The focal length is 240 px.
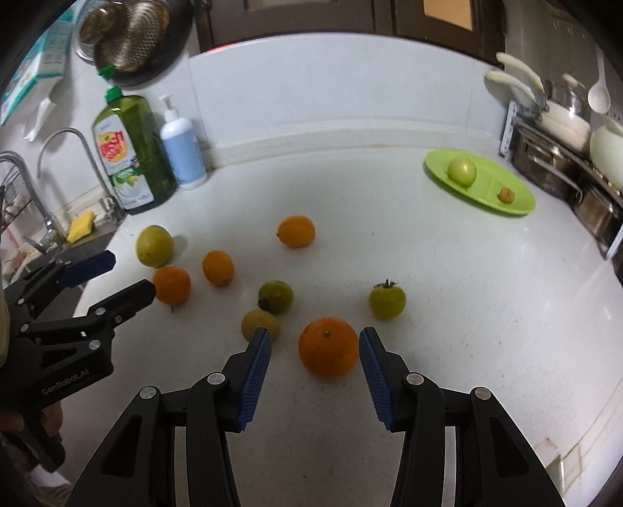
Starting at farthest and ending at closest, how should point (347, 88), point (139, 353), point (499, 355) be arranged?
point (347, 88) → point (139, 353) → point (499, 355)

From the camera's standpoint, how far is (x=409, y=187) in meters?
0.327

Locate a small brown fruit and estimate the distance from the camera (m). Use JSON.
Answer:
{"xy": [506, 194], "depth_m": 0.278}

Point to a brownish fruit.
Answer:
(259,325)

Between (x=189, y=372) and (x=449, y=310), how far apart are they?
22.9 centimetres

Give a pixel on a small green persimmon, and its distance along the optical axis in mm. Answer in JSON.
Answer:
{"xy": [387, 299], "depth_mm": 175}

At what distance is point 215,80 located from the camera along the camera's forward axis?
31.5 cm

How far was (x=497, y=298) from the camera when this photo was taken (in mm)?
188

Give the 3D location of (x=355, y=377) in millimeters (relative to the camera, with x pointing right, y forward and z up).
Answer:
(29, 159, -78)

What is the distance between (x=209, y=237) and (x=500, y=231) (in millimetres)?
386

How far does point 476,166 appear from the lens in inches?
14.76

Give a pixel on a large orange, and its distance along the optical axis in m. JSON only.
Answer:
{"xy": [328, 346], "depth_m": 0.143}

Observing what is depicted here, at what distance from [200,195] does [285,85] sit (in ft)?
0.839

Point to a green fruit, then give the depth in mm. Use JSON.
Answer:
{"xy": [275, 296], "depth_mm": 185}

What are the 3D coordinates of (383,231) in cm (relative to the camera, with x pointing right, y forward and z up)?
(7.8, 26.3, 4.2)

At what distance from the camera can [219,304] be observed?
0.695 ft

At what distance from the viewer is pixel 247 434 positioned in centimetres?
13.3

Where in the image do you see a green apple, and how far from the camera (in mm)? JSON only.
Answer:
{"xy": [461, 171], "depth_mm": 297}

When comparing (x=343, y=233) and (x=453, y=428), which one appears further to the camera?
(x=343, y=233)

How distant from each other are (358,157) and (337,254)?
0.262m

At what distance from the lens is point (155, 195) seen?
1.136 feet

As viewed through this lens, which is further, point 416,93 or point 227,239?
point 416,93

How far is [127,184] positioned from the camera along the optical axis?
1.004ft
